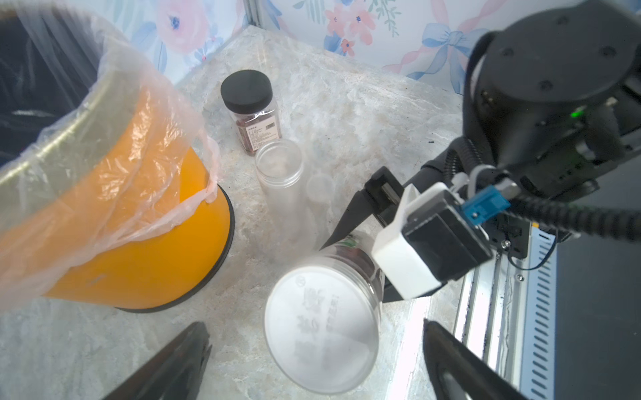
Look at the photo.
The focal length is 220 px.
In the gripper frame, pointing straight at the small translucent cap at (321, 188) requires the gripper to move down.
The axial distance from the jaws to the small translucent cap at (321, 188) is 33.1 cm.
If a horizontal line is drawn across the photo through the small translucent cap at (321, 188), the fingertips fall below it.
